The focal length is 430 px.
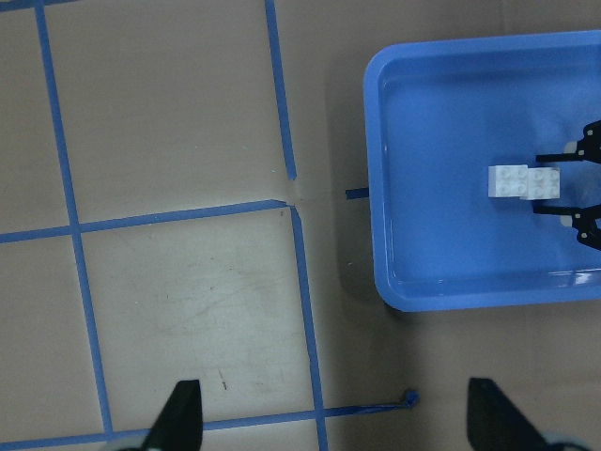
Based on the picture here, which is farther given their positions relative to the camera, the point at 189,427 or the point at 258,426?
the point at 258,426

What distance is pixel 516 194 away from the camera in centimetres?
44.4

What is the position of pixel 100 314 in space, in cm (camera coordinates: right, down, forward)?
(-22.8, 10.0, 48.4)

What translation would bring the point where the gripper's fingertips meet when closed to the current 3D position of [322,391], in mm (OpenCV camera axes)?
(8, 128, 327)

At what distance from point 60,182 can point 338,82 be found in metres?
0.32

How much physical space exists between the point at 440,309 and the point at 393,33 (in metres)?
0.29

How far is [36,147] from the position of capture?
0.47m

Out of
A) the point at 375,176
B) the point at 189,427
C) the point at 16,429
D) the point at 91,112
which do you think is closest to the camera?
the point at 189,427

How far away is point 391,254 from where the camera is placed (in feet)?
1.54

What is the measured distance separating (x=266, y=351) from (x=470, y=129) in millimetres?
327

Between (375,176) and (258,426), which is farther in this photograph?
(258,426)

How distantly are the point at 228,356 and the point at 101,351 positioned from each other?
14.3cm

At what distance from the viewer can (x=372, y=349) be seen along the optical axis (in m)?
0.48

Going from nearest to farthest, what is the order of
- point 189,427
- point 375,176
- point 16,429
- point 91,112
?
point 189,427
point 375,176
point 91,112
point 16,429

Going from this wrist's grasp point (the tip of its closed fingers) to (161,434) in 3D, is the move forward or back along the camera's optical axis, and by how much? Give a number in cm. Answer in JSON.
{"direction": "back", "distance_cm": 4.9}

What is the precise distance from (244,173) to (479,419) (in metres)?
0.37

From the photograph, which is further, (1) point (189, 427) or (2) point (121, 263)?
(2) point (121, 263)

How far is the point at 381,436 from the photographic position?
0.49 metres

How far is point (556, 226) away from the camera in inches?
18.34

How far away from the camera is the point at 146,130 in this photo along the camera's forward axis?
465 mm

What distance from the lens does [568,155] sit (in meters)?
0.43

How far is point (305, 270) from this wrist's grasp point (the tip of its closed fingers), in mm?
316

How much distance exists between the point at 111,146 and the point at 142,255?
0.400 ft

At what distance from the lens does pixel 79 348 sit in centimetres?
48.8

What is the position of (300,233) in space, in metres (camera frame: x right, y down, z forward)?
(-0.005, 0.009, 0.472)

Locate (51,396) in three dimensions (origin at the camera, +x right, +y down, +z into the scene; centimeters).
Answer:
(-28.9, 19.6, 49.3)

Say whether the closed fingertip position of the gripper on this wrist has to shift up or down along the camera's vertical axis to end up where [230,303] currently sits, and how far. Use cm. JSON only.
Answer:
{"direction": "down", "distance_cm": 2.8}
